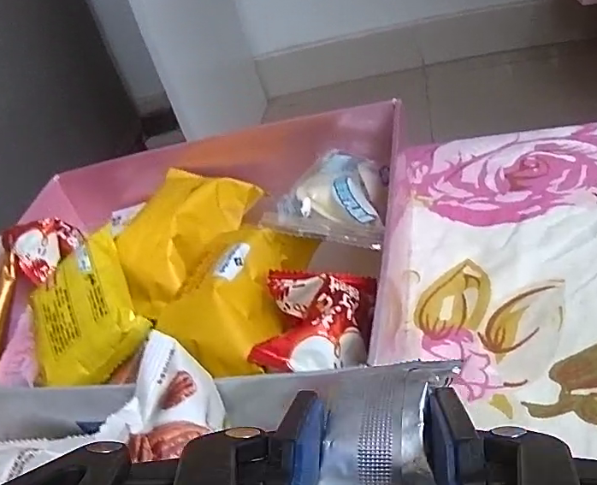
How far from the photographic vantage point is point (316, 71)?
126.9 cm

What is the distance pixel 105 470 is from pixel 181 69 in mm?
886

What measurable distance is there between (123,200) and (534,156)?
276 mm

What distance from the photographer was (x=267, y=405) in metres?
0.233

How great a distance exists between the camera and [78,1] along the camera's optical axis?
1.081 metres

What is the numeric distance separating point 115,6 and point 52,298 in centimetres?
104.5

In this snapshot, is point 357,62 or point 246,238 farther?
point 357,62

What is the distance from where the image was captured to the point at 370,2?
117.9 cm

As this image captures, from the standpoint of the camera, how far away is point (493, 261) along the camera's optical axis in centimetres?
30.0

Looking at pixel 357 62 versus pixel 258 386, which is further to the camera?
pixel 357 62

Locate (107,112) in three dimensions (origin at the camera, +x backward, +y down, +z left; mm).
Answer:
(-1162, -245, 367)

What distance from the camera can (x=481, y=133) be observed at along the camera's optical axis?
0.993m

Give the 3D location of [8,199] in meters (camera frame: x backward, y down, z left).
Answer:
(-0.866, -0.062, 0.427)

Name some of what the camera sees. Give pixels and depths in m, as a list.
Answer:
- walnut packet (170,404): 0.205 m
- silver foil packet (379,443): 0.121 m

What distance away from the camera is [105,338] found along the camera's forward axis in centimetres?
27.2

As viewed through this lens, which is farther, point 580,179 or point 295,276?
point 580,179

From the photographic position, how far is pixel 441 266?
310mm

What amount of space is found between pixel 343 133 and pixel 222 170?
0.084 meters
